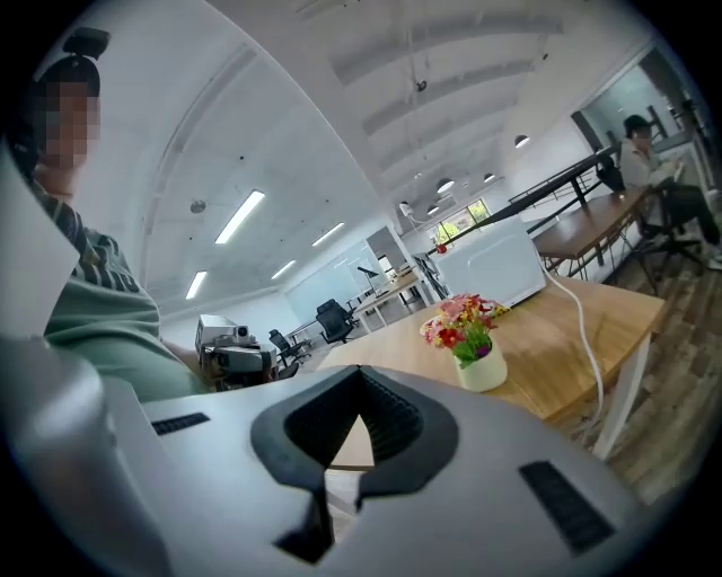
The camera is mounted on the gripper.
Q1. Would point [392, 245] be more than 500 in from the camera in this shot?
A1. no

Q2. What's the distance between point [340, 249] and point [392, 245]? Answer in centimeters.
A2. 193.2 cm or so.

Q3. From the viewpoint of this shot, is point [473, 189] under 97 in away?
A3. no

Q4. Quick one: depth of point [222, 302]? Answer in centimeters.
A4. It's roughly 451.0 cm from the lens.

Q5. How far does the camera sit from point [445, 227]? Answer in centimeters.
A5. I'd estimate 635.6 cm.

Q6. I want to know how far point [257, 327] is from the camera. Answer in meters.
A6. The camera is 5.291 m from point [257, 327].

